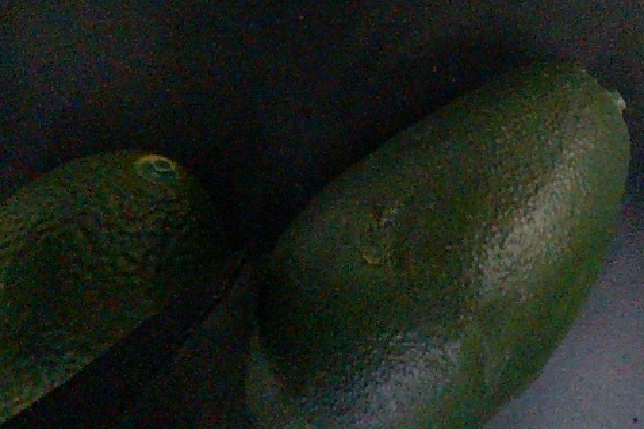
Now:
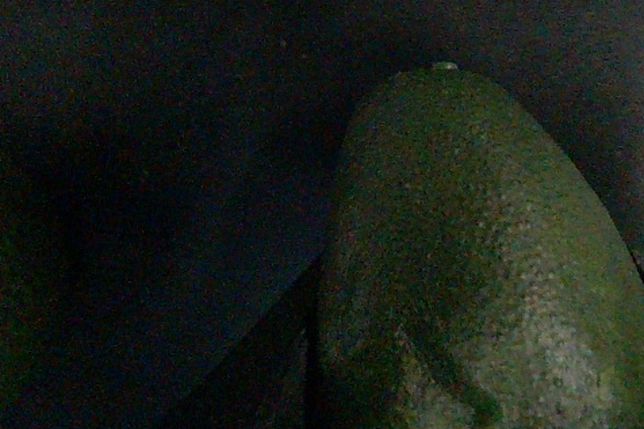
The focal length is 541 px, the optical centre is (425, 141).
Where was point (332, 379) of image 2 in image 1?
on the gripper
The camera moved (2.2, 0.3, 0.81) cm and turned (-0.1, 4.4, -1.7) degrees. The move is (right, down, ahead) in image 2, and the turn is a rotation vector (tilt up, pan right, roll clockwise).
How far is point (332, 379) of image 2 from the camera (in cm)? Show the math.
Same point in image 1: it moves with the camera, so can't triangulate
Depth ≈ 6.7 cm
